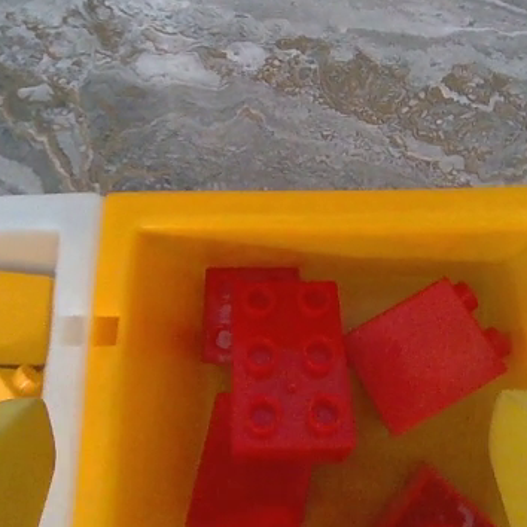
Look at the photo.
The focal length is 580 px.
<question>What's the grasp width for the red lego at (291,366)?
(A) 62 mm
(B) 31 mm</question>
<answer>(B) 31 mm</answer>
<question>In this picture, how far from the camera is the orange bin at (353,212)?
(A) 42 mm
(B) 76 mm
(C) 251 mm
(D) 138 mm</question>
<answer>(D) 138 mm</answer>
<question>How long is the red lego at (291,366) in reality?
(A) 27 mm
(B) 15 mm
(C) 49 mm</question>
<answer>(C) 49 mm</answer>
